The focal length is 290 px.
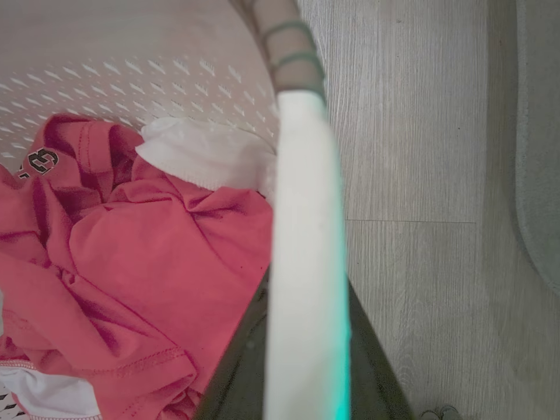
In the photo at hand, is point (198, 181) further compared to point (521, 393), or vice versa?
point (521, 393)

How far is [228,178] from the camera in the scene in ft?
0.606

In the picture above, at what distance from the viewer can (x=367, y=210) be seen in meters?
0.366

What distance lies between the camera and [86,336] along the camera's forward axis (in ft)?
0.510

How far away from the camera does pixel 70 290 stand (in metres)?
0.169

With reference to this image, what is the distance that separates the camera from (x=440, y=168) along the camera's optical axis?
348 mm

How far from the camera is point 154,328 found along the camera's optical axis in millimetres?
169

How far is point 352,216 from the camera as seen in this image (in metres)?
0.369

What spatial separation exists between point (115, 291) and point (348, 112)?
0.336 metres

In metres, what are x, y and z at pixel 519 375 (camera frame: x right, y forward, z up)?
(0.286, 0.315, -0.199)

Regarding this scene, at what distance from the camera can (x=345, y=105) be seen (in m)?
0.385

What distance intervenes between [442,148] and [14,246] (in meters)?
0.414

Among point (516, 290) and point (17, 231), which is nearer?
point (17, 231)

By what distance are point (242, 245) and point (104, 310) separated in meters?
0.085

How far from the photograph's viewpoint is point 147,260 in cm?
17.0

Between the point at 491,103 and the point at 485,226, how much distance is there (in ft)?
0.505

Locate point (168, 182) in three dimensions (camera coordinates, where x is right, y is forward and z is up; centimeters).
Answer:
(-7.1, 18.9, 1.8)

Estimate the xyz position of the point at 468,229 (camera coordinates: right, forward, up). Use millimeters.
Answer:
(231, 334, -24)

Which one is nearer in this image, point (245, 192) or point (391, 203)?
point (245, 192)

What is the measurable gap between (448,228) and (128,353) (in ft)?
1.140

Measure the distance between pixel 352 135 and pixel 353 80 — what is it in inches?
3.02
